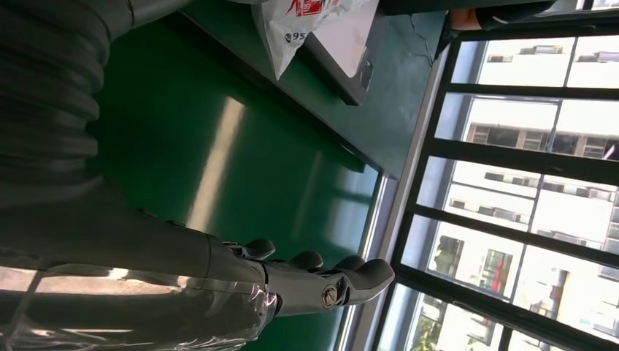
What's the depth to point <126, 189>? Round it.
Its depth is about 29 centimetres.
